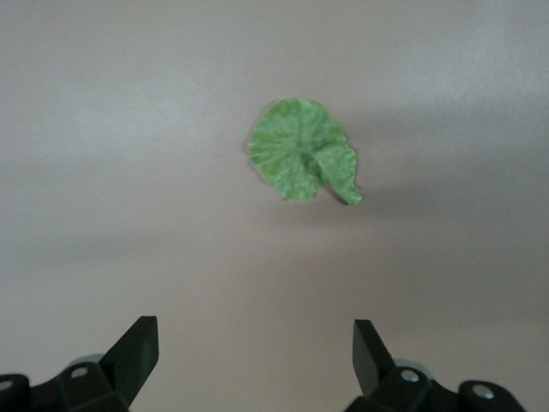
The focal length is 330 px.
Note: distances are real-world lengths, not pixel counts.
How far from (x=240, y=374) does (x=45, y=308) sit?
0.273 m

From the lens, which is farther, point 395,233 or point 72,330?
point 72,330

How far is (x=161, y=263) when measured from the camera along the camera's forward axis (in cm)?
41.8

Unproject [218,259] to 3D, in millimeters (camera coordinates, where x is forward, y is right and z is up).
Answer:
(417, -74, -63)

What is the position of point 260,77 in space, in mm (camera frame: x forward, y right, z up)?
(365, -19, 145)

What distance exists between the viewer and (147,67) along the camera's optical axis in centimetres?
36.1

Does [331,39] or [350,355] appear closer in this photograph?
[331,39]

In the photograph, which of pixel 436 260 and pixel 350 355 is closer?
pixel 436 260

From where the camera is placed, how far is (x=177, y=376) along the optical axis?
1.508 ft

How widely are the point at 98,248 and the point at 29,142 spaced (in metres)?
0.145

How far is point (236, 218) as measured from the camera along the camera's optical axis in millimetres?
405

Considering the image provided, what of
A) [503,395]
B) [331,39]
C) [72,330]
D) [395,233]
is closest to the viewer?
[503,395]

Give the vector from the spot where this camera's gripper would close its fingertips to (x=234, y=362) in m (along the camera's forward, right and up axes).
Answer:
(0.291, -0.048, -0.148)

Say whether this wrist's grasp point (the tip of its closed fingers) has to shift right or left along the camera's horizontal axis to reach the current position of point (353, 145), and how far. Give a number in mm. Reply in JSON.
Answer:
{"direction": "right", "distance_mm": 99}

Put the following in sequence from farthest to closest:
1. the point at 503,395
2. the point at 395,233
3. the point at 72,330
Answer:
the point at 72,330
the point at 395,233
the point at 503,395

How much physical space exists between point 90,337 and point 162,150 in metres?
0.275

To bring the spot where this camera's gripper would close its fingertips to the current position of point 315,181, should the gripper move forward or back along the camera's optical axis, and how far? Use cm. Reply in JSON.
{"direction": "forward", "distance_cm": 22.5}

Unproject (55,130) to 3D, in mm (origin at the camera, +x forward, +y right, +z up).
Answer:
(377, -254, 90)

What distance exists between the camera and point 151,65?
1.183ft

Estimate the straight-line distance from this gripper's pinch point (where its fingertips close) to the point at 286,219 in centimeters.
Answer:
24.7

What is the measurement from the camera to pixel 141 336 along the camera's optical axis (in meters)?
0.135

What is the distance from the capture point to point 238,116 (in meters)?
0.376

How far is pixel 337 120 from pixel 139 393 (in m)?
0.456

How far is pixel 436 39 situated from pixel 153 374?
54.7cm

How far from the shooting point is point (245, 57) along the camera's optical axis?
36.0 cm

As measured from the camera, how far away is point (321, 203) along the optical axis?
40.2cm

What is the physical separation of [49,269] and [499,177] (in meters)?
0.568
